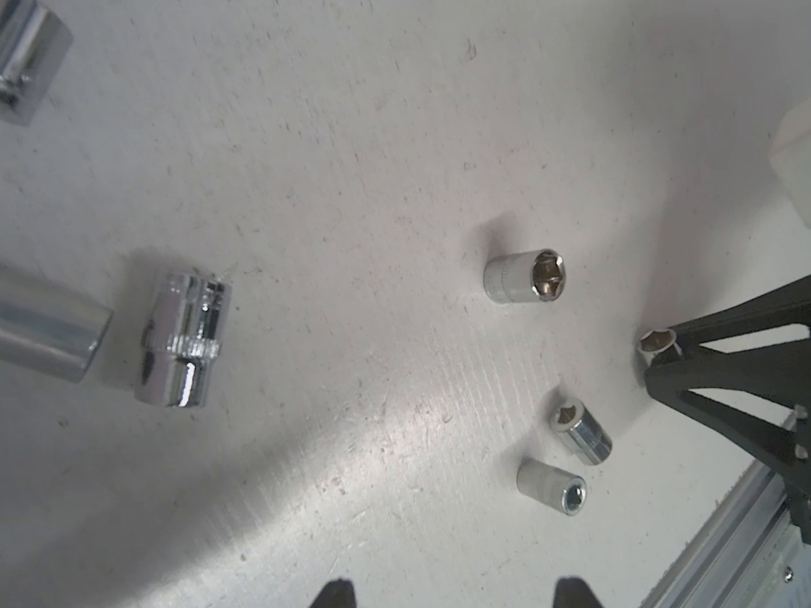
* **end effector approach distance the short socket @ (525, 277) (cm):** 8
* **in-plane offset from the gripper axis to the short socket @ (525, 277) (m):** 0.03 right; 0.03 up
